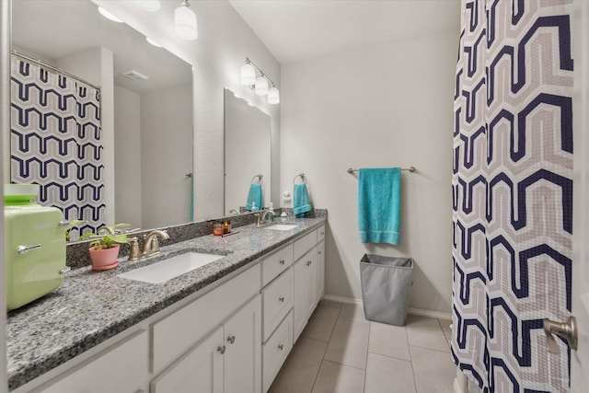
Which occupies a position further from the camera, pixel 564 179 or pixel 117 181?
pixel 117 181

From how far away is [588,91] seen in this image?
42 cm

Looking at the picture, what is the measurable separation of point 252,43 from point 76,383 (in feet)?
7.92

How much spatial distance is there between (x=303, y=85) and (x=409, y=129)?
116 cm

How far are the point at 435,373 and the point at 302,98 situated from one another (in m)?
2.51

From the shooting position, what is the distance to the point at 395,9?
6.40 ft

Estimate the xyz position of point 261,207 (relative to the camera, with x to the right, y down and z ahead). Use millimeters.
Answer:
(-303, 102, 2387)

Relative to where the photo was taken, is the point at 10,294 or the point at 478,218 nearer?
the point at 10,294

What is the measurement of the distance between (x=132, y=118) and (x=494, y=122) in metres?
1.47

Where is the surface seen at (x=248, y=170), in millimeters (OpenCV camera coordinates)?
(-392, -222, 2215)

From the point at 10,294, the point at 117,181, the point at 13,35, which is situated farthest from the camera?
the point at 117,181

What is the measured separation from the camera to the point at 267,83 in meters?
2.26

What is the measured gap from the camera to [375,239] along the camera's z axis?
2.35 m

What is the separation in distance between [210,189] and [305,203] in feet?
3.54

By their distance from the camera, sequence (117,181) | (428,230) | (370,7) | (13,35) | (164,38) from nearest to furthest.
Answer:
1. (13,35)
2. (117,181)
3. (164,38)
4. (370,7)
5. (428,230)

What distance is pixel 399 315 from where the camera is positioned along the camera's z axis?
2104mm

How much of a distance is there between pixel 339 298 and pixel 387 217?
3.12 ft

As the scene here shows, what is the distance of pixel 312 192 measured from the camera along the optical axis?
2.64 metres

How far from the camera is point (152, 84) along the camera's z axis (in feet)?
4.34

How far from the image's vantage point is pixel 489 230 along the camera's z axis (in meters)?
0.86

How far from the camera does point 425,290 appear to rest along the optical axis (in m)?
2.30

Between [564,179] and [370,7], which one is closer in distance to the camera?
[564,179]

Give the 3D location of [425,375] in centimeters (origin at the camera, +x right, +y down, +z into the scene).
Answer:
(80, 109, 157)
